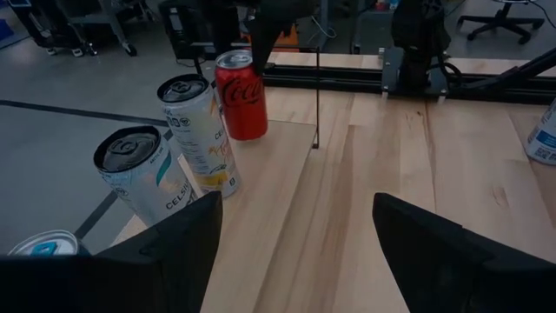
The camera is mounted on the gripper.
Question: For moving the white-and-teal can @ (145, 172) to the red can @ (241, 96), state the direction in the image: up or down.
Answer: up

Question: Would a person carrying the red can @ (241, 96) over to the white-and-teal can @ (145, 172) have to move it toward the right or the left side of the photo?
Answer: left

